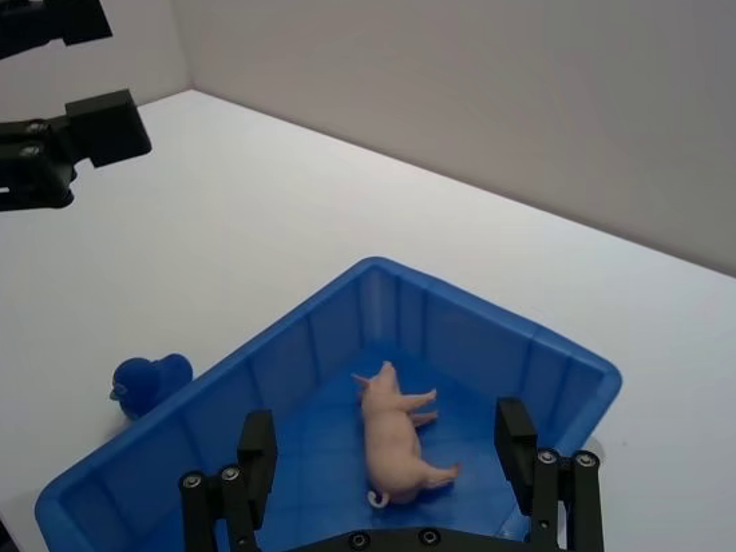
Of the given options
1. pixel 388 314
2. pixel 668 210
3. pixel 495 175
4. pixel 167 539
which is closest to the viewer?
pixel 167 539

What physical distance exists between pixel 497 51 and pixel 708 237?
25.2 centimetres

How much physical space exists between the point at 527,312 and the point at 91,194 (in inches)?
19.41

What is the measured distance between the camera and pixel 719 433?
324mm

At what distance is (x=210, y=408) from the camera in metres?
0.286

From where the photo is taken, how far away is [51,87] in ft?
2.403

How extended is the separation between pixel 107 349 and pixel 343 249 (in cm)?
21.7

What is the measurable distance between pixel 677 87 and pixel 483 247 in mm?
199

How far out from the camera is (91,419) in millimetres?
355

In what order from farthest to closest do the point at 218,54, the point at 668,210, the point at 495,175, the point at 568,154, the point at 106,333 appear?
the point at 218,54 → the point at 495,175 → the point at 568,154 → the point at 668,210 → the point at 106,333

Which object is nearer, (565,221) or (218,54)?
(565,221)

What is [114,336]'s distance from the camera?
419 millimetres

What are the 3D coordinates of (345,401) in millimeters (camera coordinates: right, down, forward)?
(-15, 84, 350)

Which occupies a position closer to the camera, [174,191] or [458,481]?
[458,481]

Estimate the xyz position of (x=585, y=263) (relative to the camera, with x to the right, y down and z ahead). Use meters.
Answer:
(0.192, -0.011, 0.465)

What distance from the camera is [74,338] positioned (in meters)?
0.418

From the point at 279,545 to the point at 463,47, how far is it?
464mm

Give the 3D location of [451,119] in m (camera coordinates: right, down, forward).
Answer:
(0.090, -0.169, 0.571)

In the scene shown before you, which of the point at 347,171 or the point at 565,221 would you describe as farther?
the point at 347,171

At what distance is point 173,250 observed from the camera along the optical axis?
50.8 centimetres

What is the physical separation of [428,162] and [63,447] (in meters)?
0.460

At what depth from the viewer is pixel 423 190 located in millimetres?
579

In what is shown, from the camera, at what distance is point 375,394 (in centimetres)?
32.5
